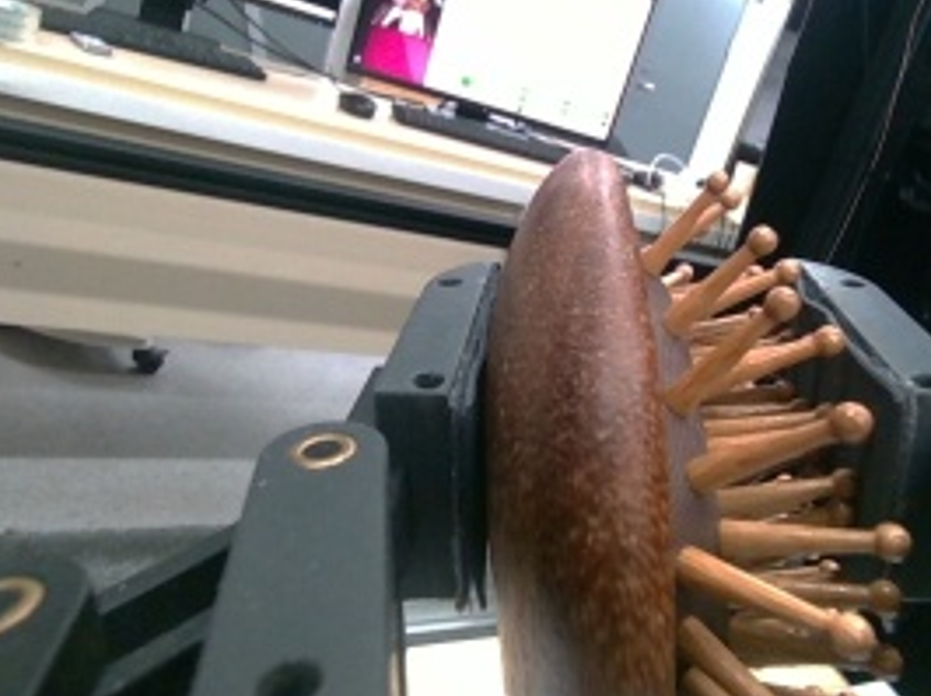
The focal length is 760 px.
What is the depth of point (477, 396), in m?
0.088
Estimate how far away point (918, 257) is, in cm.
139.0
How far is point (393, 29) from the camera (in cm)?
153.7
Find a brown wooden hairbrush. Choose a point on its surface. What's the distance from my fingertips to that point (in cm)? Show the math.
Where the fingertips would meet: pixel (638, 323), depth ≈ 11.2 cm
Brown wooden hairbrush: pixel (610, 480), depth ≈ 7.1 cm
Ahead = object depth - fingertip depth = 7.1 - 11.2 = -4.1 cm
Right of the fingertips ≈ -0.6 cm
Down from the fingertips ≈ 1.2 cm
Distance = sqrt(ahead^2 + right^2 + down^2) = sqrt((-4.1)^2 + (-0.6)^2 + 1.2^2) = 4.3 cm
